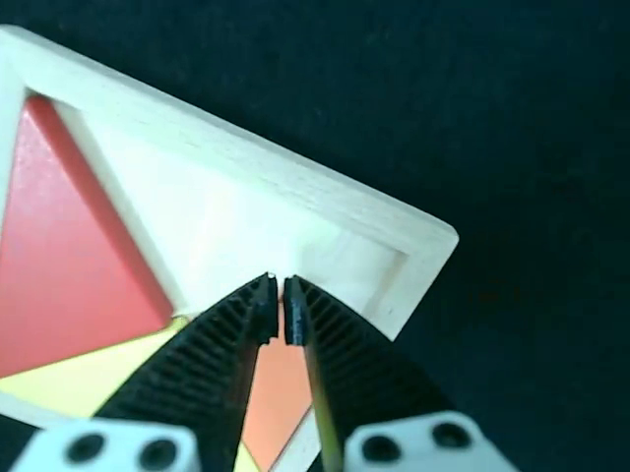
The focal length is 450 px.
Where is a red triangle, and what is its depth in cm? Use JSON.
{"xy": [69, 237], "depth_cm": 13.2}
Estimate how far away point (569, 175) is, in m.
0.12
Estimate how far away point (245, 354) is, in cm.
10.3
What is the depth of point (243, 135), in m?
0.12
